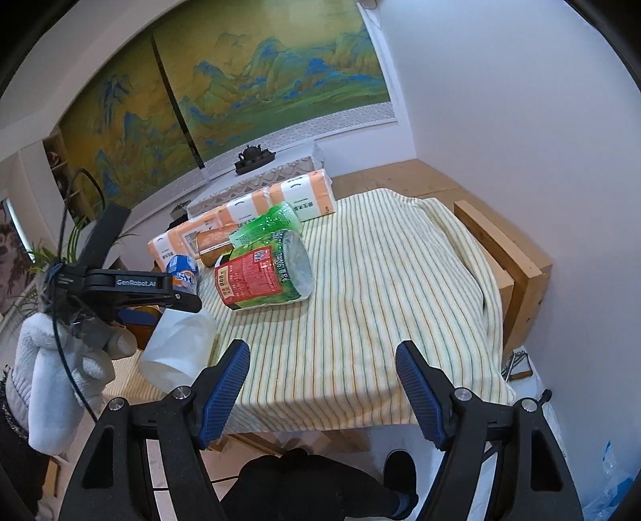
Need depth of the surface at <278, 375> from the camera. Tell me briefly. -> 22.8 centimetres from the camera.
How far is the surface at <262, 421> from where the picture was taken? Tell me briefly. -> That's 23.2 centimetres.
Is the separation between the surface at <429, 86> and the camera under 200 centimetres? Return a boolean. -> true
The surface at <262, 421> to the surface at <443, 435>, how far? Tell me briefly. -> About 22.7 centimetres.
